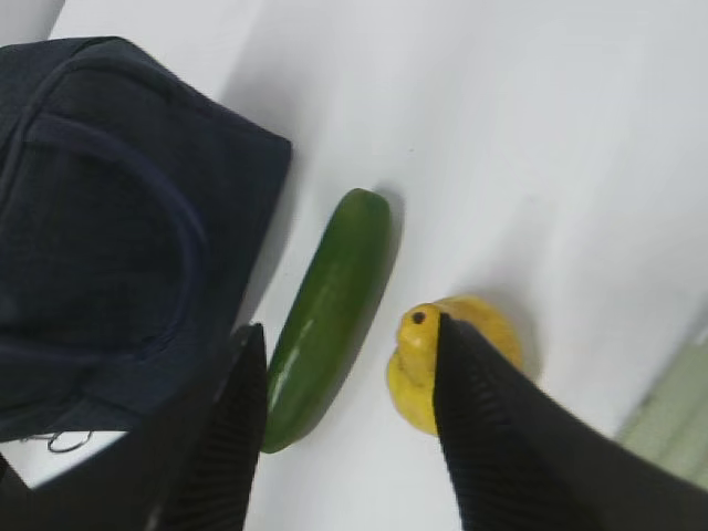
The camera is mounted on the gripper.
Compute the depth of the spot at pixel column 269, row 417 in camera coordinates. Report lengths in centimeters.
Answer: 33.7 centimeters
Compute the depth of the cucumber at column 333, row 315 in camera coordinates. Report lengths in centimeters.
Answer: 33.2 centimeters
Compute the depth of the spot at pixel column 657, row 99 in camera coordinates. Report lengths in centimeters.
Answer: 29.7 centimeters
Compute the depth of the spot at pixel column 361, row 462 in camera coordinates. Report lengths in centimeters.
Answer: 33.6 centimeters
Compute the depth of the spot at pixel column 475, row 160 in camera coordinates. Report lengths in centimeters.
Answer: 34.6 centimeters
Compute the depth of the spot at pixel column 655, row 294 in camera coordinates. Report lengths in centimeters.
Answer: 27.2 centimeters
